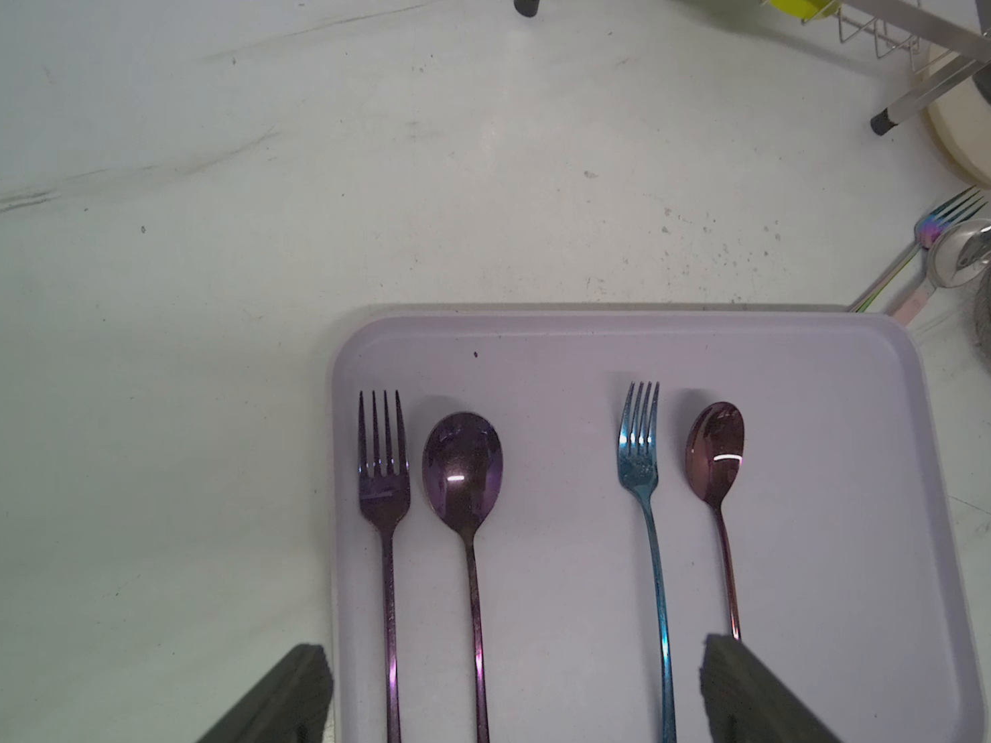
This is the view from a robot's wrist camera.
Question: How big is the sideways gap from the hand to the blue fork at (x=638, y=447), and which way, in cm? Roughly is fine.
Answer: right: 9 centimeters

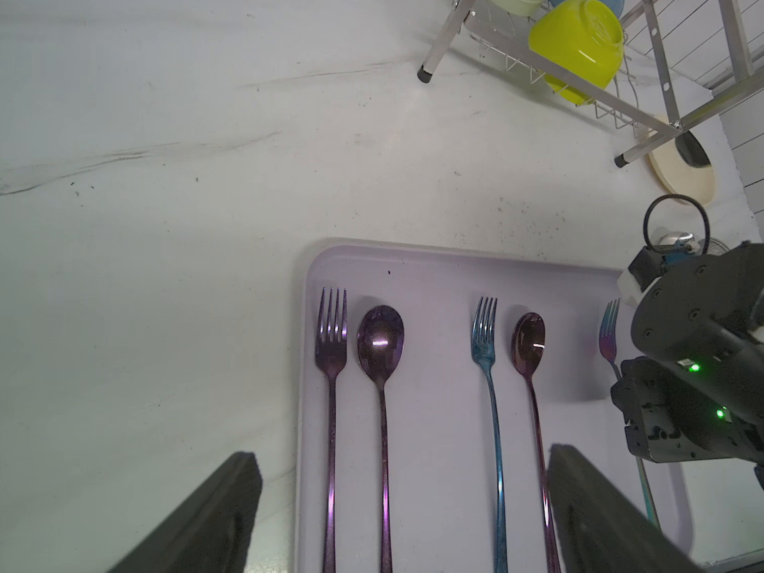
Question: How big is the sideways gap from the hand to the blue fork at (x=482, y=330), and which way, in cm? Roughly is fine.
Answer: right: 10 centimeters

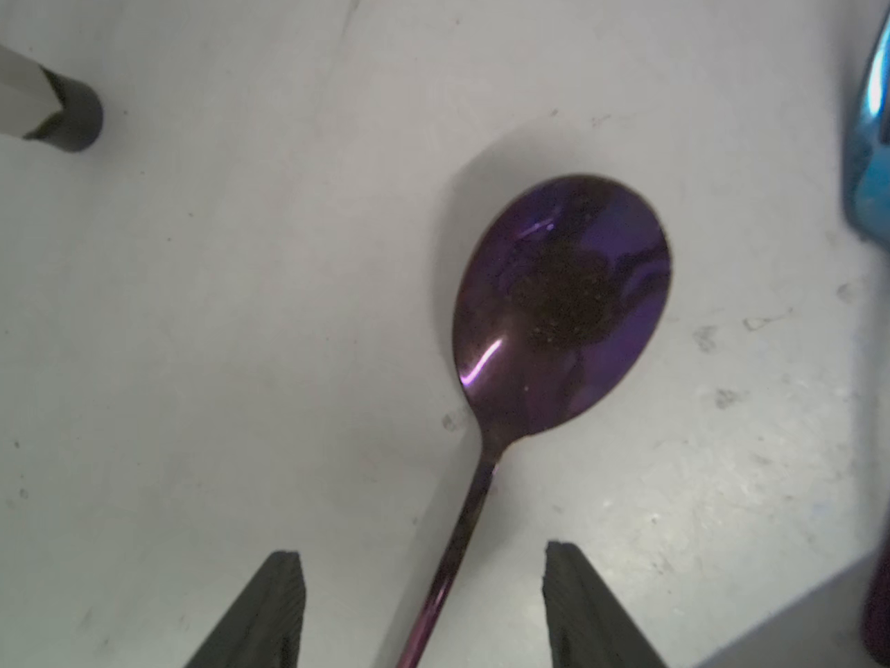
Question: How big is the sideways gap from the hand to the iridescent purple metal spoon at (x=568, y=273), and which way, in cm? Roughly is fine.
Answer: right: 3 centimeters

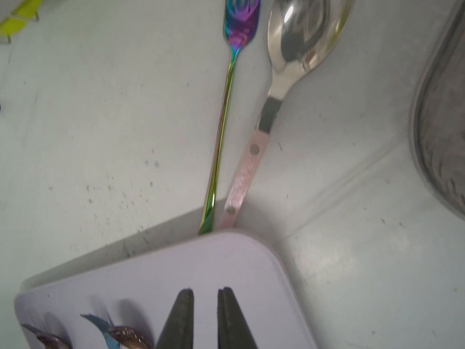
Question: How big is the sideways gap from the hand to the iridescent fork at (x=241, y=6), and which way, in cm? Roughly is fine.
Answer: right: 2 centimeters

